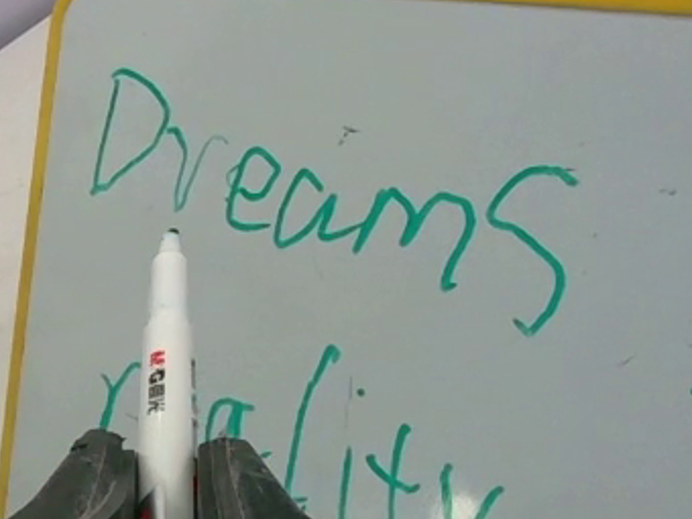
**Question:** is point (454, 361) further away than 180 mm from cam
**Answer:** yes

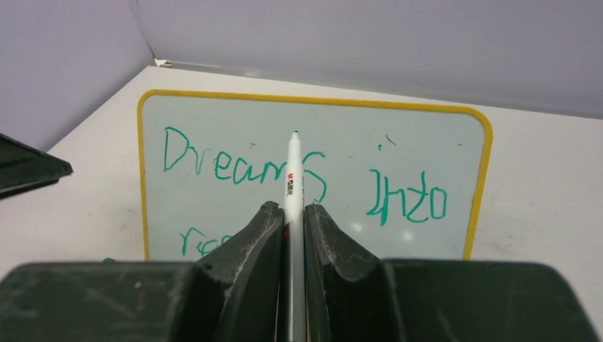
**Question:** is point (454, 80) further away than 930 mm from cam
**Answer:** no

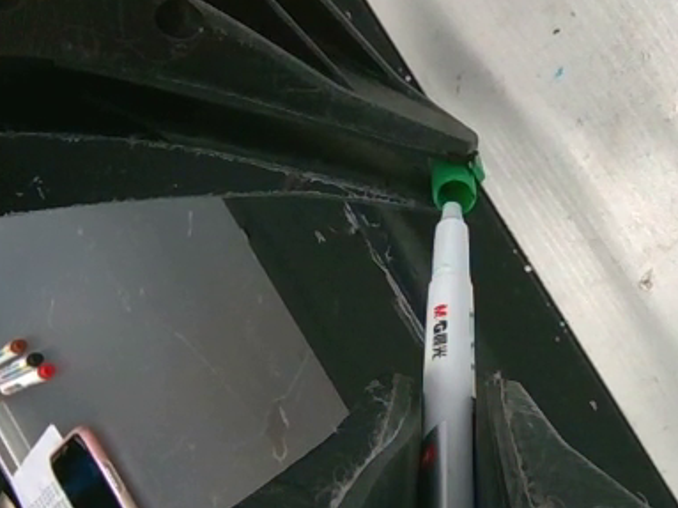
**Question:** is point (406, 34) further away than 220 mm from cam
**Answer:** yes

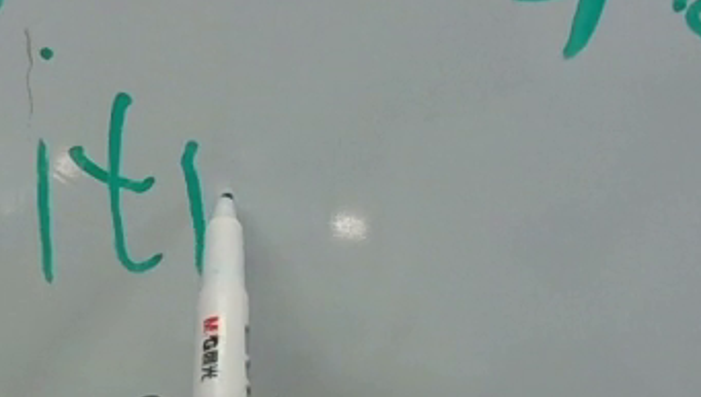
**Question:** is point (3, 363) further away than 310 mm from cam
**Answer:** no

